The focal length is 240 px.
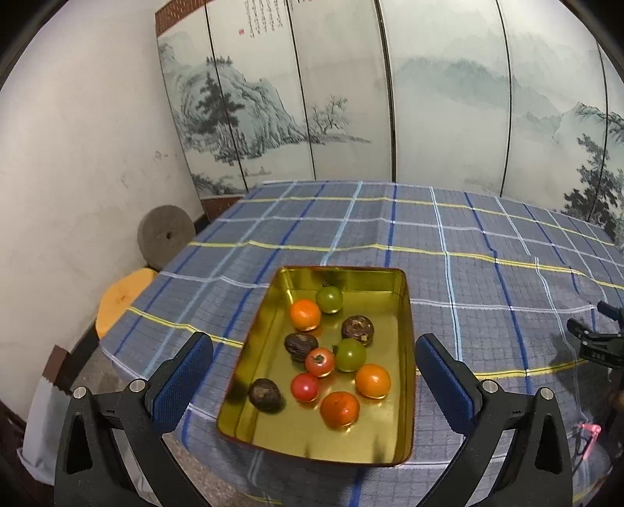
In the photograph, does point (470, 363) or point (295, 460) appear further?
point (470, 363)

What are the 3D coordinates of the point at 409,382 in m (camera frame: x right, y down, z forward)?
(0.098, 0.120, 0.208)

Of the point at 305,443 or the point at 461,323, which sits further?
the point at 461,323

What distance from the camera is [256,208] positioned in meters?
0.628

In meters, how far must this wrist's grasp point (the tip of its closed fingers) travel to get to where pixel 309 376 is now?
0.129

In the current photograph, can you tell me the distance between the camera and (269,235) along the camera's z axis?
50.2 cm

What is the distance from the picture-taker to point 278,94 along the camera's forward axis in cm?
102.0

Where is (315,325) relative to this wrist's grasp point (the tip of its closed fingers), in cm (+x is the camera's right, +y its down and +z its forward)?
(0.3, 4.2, 16.4)

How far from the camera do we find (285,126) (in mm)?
1140

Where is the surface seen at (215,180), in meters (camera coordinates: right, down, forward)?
(-0.697, -0.599, 1.539)

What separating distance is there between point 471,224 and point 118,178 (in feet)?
5.836

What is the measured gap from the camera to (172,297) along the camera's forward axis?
0.391 metres

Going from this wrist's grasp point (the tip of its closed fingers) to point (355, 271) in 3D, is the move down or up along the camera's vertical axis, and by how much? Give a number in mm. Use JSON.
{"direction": "up", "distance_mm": 25}

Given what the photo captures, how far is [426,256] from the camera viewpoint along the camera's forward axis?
0.375m

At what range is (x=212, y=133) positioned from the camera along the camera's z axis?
1283mm

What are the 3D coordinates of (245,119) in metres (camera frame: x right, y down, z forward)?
(-0.388, -0.834, 1.166)

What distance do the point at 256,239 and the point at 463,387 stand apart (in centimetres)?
47.3

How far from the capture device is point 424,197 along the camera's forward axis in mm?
556

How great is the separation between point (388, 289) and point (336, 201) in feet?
1.062

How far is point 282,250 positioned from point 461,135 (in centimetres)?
82.8

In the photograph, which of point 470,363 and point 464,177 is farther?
point 464,177

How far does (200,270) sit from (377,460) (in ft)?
1.431

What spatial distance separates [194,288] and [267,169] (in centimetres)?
113.6

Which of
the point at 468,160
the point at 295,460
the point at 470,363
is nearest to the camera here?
the point at 295,460

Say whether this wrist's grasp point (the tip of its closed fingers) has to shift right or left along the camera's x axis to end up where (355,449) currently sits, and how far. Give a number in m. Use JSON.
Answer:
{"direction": "right", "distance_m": 0.042}

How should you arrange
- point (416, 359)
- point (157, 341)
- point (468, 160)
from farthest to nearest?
point (468, 160) > point (157, 341) > point (416, 359)

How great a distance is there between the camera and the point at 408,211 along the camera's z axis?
509mm
